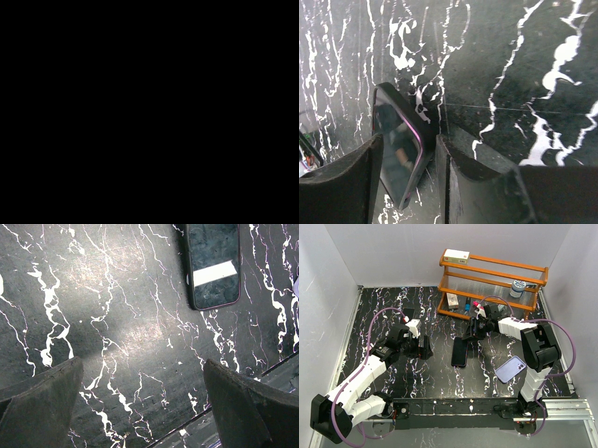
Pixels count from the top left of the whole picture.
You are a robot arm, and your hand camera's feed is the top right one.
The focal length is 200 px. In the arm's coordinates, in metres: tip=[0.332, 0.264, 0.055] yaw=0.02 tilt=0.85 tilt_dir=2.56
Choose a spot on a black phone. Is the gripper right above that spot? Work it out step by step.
Black phone: pixel (400, 154)
Going straight down, the gripper lands at: (415, 134)
Gap right in the picture ≈ -0.022 m
Gap up in the picture ≈ -0.031 m
Picture right, in the arm's axes = (cos(yaw), sin(yaw)) = (cos(0.02), sin(0.02)) = (1.000, 0.020)
Picture up, in the arm's axes = (-sin(yaw), cos(yaw)) = (-0.020, 1.000)
Move = gap right × picture right + gap up × picture up = -0.022 × (1.000, 0.020) + (-0.031) × (-0.020, 1.000) = (-0.021, -0.031) m
Goal = tip + move = (0.332, 0.264) + (-0.021, -0.031) = (0.311, 0.233) m
Length of the move = √((-0.021)² + (-0.031)²) = 0.037 m
Lined up (within 0.02 m)? 0.037 ≥ 0.02, so no
